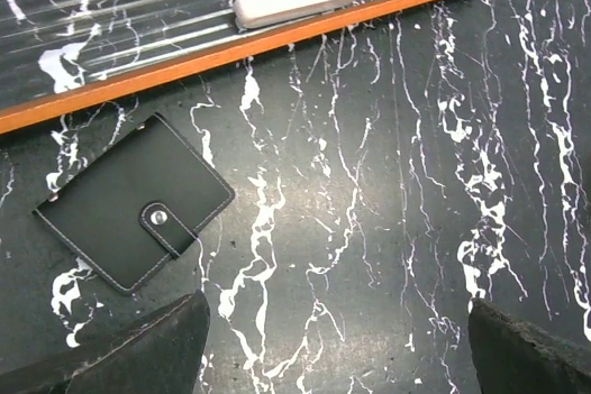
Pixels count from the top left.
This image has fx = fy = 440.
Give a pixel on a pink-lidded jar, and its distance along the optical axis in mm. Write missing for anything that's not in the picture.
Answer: missing
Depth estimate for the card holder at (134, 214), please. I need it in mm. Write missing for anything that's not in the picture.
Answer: The depth is 292 millimeters.
